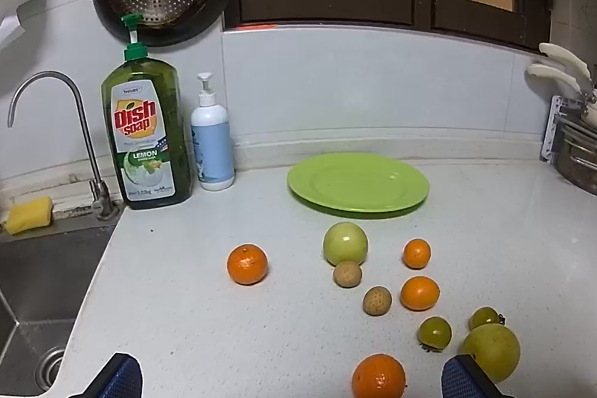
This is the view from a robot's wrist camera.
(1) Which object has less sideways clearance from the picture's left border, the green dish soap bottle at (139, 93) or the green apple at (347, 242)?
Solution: the green dish soap bottle
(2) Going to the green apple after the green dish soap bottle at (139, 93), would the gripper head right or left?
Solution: right
